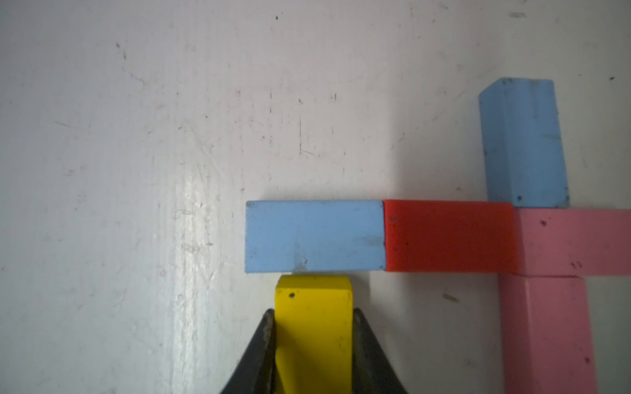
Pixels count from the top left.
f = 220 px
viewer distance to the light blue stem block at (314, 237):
3.8 in
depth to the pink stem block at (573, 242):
4.0 in
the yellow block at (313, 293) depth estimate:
3.4 in
